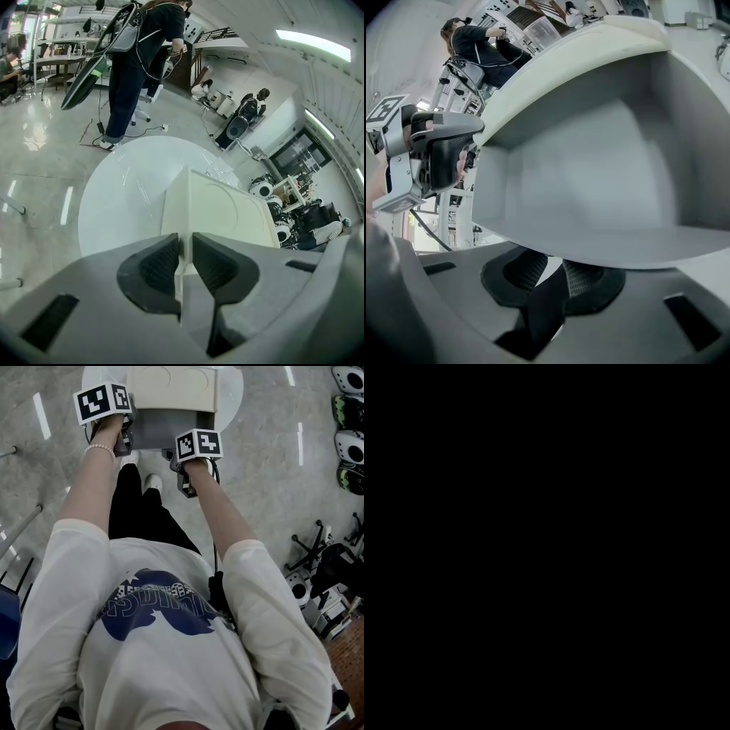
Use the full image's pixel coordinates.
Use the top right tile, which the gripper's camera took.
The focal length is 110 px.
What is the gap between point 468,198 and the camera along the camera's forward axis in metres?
0.820

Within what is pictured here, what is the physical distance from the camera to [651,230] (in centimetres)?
6.0

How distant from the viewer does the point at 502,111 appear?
0.112 m

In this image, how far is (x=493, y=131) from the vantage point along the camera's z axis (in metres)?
0.121

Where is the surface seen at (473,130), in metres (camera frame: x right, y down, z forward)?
(-0.103, -0.070, 0.125)

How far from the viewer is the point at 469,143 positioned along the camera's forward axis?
0.145 metres

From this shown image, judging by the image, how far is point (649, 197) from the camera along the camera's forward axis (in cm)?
6.5

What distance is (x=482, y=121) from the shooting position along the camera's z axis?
0.435 ft

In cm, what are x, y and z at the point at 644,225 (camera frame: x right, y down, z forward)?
(7.8, 3.6, 6.5)

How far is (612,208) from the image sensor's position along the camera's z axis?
0.084 meters

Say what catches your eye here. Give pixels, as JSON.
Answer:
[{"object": "drawer", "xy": [612, 177]}]
